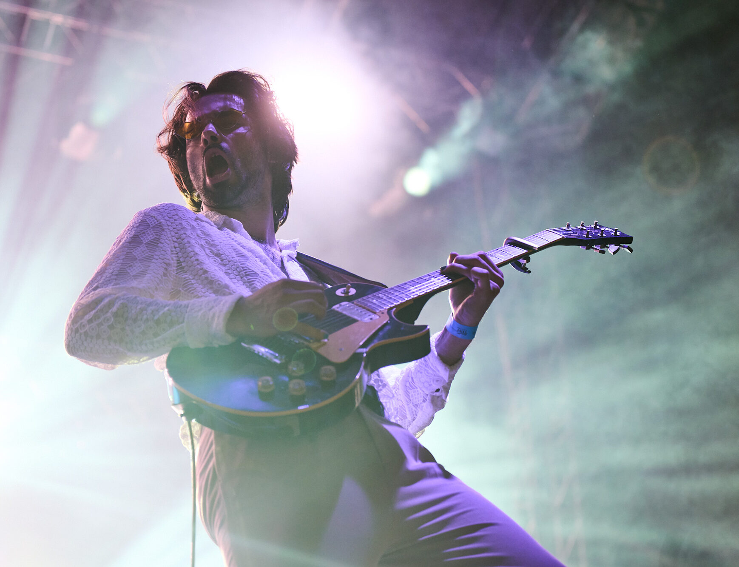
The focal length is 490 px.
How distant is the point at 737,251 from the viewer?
3869 millimetres

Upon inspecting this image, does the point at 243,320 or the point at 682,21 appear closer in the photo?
the point at 243,320

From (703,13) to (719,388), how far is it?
305cm

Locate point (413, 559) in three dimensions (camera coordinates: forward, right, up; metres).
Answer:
(1.41, 0.13, -0.79)

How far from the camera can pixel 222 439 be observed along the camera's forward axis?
1.47 m

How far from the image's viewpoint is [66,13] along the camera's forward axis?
4.71 metres

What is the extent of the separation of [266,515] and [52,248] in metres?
5.39

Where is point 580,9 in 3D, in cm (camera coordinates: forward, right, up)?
(459, 197, 257)

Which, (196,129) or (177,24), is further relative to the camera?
(177,24)

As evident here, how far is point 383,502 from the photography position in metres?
1.42

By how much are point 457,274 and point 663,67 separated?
139 inches

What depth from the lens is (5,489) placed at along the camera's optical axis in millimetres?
5281

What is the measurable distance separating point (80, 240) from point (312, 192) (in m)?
2.73

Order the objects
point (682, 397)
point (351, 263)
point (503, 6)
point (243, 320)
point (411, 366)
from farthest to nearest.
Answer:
point (351, 263)
point (503, 6)
point (682, 397)
point (411, 366)
point (243, 320)

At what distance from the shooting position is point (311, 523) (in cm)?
131

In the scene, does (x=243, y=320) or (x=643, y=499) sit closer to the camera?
(x=243, y=320)

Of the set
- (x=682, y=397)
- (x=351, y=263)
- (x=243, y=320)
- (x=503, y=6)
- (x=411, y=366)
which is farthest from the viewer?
(x=351, y=263)

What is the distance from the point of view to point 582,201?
15.6 ft

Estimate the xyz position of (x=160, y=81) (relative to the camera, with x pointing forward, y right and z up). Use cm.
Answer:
(540, -231, 223)

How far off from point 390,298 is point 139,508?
5286mm

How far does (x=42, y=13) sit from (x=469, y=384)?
571cm

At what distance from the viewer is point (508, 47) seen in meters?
5.05

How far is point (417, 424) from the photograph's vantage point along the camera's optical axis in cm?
212
